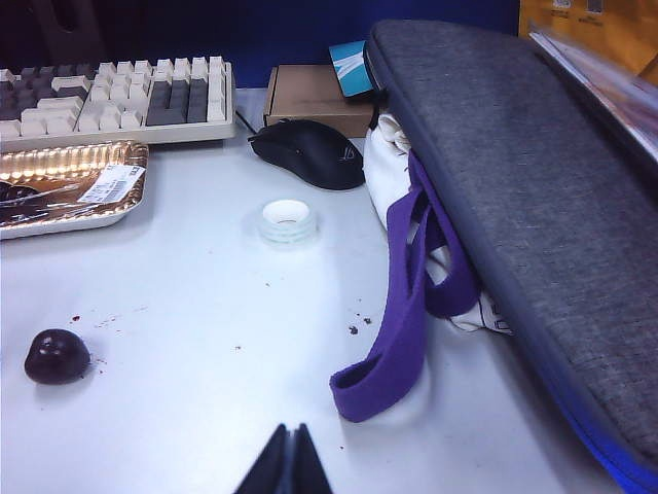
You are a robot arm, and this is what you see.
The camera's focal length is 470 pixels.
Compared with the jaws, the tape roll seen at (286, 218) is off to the left.
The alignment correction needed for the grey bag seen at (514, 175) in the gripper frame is 111 millimeters to the right and 28 millimeters down.
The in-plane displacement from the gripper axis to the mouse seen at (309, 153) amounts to 21 millimeters to the left and 68 millimeters down.
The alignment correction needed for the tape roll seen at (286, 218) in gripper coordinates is 35 millimeters to the left and 91 millimeters down.
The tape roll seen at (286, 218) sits 365 millimeters from the camera.
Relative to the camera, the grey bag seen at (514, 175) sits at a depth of 277 millimeters.
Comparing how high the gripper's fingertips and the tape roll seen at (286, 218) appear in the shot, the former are lower.
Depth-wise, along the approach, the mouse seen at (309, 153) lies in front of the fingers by 339 millimeters.
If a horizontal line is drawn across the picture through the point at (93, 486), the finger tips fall above it.
